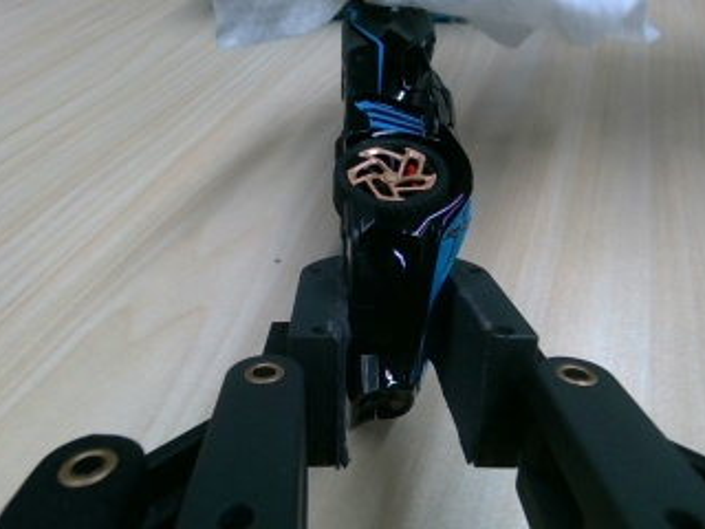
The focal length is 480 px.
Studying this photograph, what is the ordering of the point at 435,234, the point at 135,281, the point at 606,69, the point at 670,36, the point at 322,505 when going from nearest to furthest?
the point at 435,234 → the point at 322,505 → the point at 135,281 → the point at 606,69 → the point at 670,36

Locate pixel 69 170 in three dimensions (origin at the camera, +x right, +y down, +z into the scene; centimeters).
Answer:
(-11.7, -3.9, 19.5)

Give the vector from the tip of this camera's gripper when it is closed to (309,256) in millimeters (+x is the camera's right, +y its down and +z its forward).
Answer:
(-23, -10, 50)

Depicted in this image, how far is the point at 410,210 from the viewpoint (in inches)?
2.77

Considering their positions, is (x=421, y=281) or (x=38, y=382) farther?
(x=38, y=382)

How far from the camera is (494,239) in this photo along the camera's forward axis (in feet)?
0.56

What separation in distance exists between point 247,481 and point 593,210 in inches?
6.72

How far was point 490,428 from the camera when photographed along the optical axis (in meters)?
0.07

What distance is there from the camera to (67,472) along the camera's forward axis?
0.173 feet

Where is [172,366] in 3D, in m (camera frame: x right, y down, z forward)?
(-0.051, 0.029, 0.136)

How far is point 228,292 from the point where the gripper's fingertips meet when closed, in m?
0.06

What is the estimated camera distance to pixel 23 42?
0.894 feet

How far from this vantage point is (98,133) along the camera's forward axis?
0.21 metres

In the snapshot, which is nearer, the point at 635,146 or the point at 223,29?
the point at 223,29

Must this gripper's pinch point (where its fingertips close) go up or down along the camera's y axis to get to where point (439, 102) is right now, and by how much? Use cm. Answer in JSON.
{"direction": "up", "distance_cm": 3.9}

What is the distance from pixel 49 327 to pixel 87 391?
1.12 inches

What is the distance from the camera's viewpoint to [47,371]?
0.440ft

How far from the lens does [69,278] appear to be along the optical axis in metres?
0.16

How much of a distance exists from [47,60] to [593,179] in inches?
11.12

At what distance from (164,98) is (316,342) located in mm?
204

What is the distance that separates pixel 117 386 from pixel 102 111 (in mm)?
152

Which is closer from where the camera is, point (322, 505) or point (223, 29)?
point (322, 505)

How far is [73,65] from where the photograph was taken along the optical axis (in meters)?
0.26

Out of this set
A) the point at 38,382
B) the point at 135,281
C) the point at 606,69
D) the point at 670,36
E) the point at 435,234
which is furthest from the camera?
the point at 670,36

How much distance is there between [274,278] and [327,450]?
0.291 ft

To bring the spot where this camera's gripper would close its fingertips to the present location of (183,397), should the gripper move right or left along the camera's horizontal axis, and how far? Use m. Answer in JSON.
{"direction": "left", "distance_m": 0.054}

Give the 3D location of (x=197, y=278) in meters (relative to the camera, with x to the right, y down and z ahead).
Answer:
(-0.051, 0.005, 0.157)
